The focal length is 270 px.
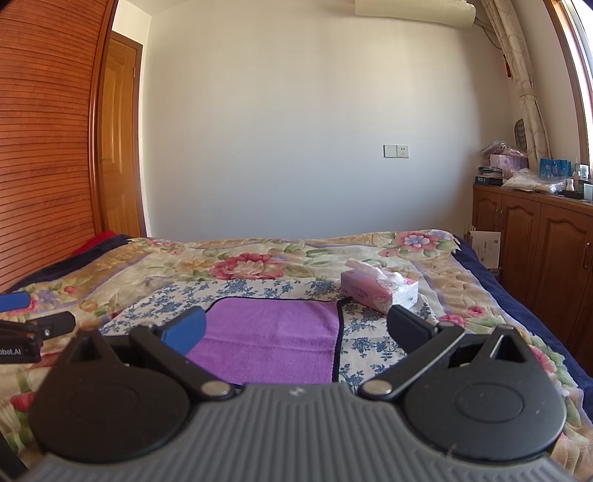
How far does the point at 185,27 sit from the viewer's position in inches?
61.87

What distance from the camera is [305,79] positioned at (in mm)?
1606

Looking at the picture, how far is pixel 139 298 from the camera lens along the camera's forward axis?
2.143ft

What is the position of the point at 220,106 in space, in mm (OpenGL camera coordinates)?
(-549, 966, -1717)

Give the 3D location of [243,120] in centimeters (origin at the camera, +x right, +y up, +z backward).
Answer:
(-37.5, 83.7, -172.7)

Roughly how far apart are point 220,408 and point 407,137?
187.5 centimetres

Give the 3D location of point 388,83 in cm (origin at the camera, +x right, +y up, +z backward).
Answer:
(60.4, 106.4, -153.7)

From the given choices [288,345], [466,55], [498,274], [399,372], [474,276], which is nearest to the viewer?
[399,372]

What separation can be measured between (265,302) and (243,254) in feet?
1.472

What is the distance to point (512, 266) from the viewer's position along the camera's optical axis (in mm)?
1149

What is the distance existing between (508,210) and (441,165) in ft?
1.915

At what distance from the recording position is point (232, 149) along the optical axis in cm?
178.7

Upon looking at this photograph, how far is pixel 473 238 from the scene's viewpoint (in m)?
1.433

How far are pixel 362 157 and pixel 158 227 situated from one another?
1.633 meters

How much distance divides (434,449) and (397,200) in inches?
72.06

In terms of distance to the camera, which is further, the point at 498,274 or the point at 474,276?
the point at 498,274

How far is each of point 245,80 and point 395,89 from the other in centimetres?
102.6

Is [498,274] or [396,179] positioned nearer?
[498,274]

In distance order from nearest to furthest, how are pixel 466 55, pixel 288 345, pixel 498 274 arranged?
pixel 288 345, pixel 498 274, pixel 466 55

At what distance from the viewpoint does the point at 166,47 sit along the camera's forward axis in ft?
5.343

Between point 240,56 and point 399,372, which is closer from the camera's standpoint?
point 399,372

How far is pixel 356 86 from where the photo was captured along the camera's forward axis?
5.169 ft

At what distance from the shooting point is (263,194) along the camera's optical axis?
6.028 ft
